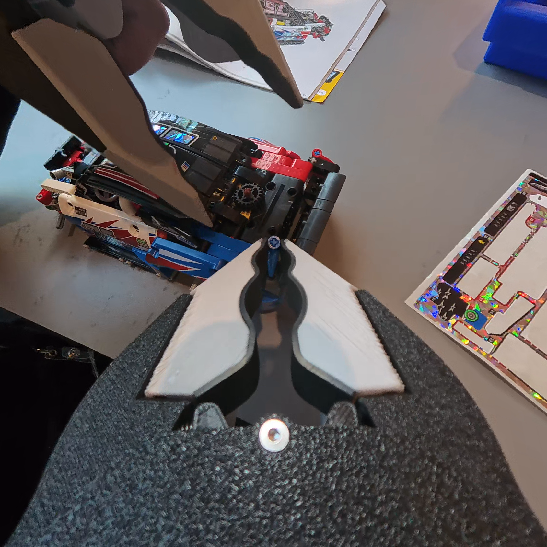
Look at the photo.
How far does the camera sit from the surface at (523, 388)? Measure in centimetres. 16.0cm
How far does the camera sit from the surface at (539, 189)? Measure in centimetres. 20.5cm
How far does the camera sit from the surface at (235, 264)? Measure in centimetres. 11.2cm
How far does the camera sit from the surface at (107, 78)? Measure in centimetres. 10.4cm
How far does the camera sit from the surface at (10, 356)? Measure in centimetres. 22.9cm
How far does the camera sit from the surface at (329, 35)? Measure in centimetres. 30.5cm
